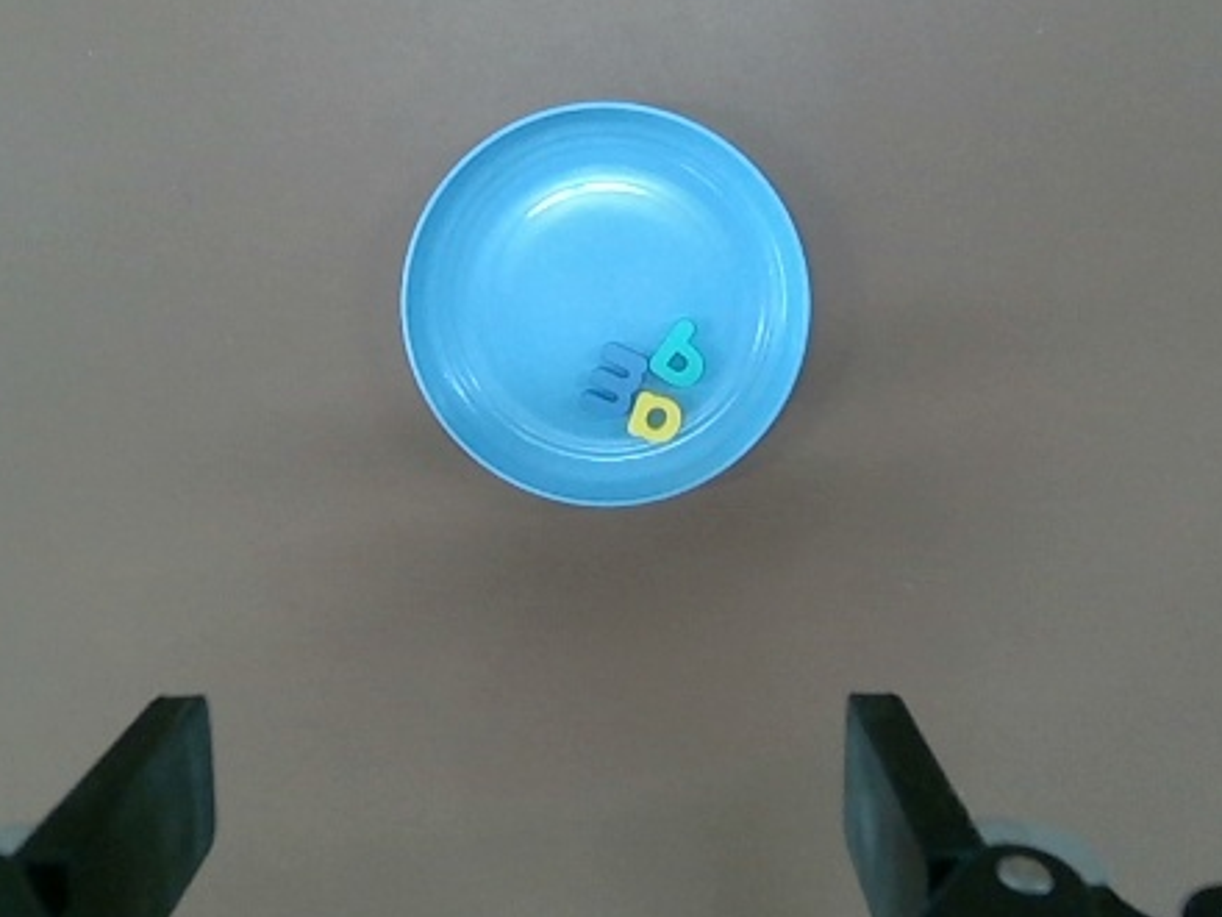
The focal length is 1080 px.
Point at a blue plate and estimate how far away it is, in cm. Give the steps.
Location: (601, 223)
Opposite edges: (404, 304), (809, 304)
Apparent size = 809 - 404 = 405 px
True size ≈ 19.5 cm
Depth = focal length * true size / apparent size = 1080 * 19.5 / 405 = 52.0 cm
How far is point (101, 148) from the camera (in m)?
0.542
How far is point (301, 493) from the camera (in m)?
0.564
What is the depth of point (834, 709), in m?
0.572
